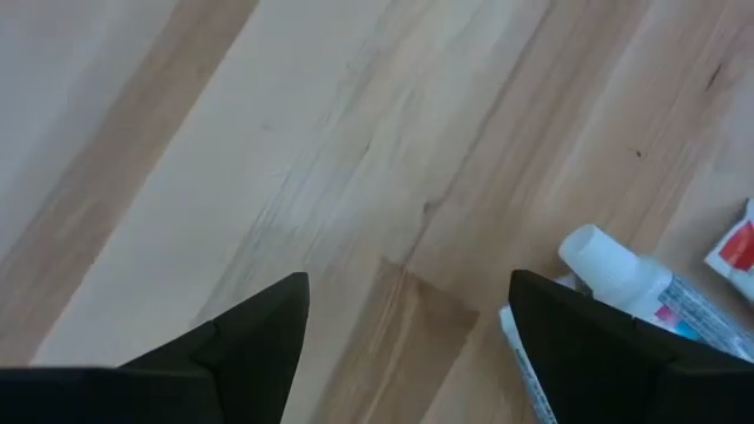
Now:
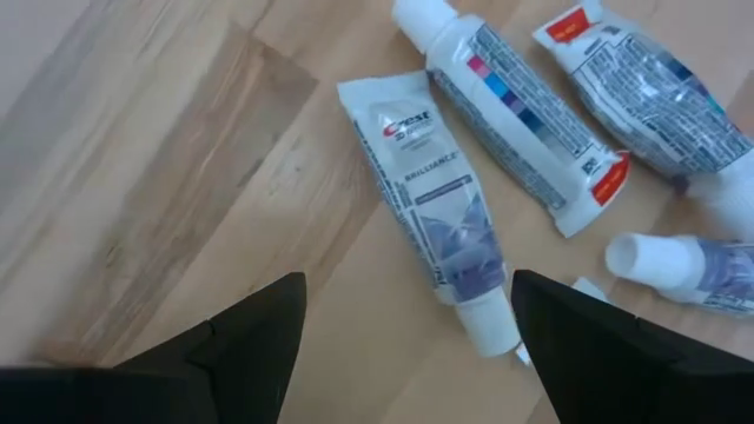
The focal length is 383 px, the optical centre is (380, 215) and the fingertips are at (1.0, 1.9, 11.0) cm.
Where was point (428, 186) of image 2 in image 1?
out of view
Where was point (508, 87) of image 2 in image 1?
[700, 335]
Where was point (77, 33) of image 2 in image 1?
[226, 283]
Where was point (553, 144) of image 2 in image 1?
out of view
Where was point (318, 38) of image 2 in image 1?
[473, 266]
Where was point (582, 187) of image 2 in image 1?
out of view
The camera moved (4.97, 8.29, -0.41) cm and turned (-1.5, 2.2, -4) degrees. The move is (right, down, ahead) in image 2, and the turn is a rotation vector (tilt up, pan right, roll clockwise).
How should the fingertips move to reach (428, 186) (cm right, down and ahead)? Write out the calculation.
Match in image 1: out of view, so can't triangulate
Estimated depth ~ 12.0 cm
Right of the camera = (x - centre x) * depth / focal length = (428 - 380) * 12.0 / 383 = 1.5 cm
Down from the camera = (y - centre y) * depth / focal length = (186 - 215) * 12.0 / 383 = -0.9 cm
Offset = (right, down, depth) - fingertips = (1.5, -0.9, 12.0) - (1.0, 1.9, 11.0) = (0.5, -2.8, 1.0) cm
If I closed now, would that point be between the fingertips? no
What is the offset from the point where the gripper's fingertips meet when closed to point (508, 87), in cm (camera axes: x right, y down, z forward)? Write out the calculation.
Match in image 1: (700, 335)
Lens distortion: small
Without the rotation = (700, 335) rotated by (1.5, -2.2, 4) degrees = (665, 341)
Shift in y = 341 - 87 = 254 px
Pixels from centre = 341 - 215 = 126 px
Depth = (focal length * move down - pixels from centre * move ahead) / shift = (383 * 8.29 - 126 * (-0.41)) / 254 = (3175.07 - (-51.66)) / 254 = 3226.73 / 254 = 12.7 cm
Right of the camera = (x - centre x) * depth / focal length = (508 - 380) * 12.7 / 383 = 4.2 cm
Down from the camera = (y - centre y) * depth / focal length = (87 - 215) * 12.7 / 383 = -4.2 cm
Offset = (right, down, depth) - fingertips = (4.2, -4.2, 12.7) - (1.0, 1.9, 11.0) = (3.2, -6.1, 1.7) cm
If I closed now, would that point be between the fingertips? no
